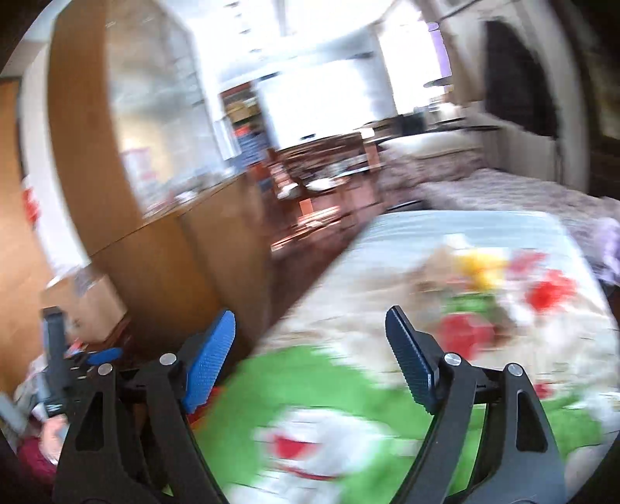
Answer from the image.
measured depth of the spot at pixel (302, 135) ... 3272 mm
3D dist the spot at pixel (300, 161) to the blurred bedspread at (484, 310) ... 1436 mm
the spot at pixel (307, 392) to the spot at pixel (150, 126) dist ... 1030 mm
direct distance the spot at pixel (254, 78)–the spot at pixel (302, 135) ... 1286 mm
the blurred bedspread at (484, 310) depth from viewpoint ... 205 mm
